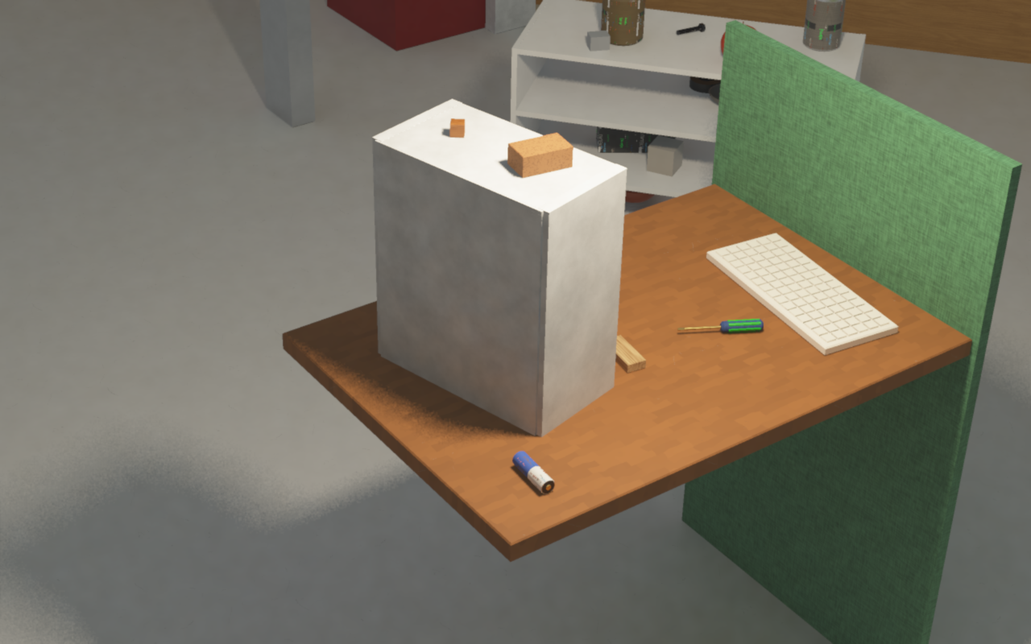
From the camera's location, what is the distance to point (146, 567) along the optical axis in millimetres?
3187

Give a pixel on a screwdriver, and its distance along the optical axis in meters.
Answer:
(733,326), 2.533 meters

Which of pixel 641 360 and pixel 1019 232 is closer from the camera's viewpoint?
pixel 641 360

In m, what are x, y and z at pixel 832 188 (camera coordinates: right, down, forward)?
(0.484, -0.203, 2.696)

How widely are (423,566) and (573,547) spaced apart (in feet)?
0.92

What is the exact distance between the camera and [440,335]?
2369 mm

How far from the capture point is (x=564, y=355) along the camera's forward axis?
7.517 feet

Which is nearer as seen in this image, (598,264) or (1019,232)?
(598,264)

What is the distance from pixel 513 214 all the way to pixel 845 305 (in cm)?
63.9

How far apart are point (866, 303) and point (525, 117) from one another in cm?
122.6

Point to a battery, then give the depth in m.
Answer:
(533,472), 2.228 m

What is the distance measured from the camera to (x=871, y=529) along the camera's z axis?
112.99 inches

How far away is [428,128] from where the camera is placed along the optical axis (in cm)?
232.6

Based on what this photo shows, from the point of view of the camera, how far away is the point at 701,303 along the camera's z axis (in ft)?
8.57

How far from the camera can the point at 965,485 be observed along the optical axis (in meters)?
3.43

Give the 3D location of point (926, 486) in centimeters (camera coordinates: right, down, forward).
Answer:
(63.4, 25.4, 272.6)

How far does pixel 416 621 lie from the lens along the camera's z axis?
3.08 m

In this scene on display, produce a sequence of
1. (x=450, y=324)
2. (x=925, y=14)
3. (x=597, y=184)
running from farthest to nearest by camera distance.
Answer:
(x=925, y=14) → (x=450, y=324) → (x=597, y=184)

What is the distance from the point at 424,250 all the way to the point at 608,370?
303 millimetres
